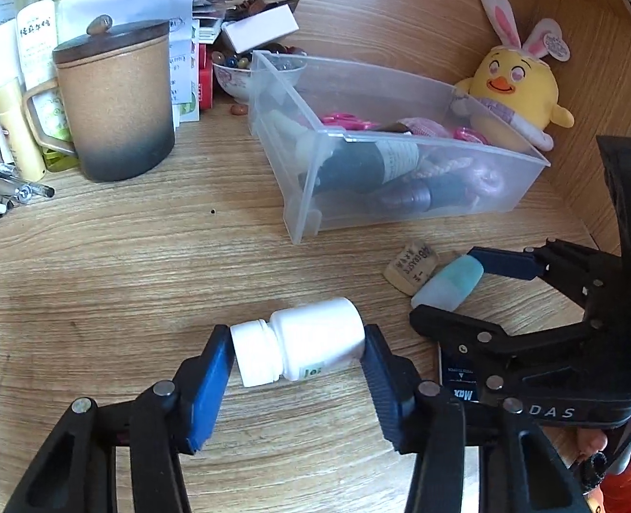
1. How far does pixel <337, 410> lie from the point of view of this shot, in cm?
Approximately 12.4 cm
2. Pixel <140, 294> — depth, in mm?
Approximately 139 mm
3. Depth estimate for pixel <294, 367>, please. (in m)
Approximately 0.100 m
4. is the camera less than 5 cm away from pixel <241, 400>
No
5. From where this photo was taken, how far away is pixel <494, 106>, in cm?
Approximately 31.4 cm
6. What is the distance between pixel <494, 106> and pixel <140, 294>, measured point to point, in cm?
Approximately 44.9 cm
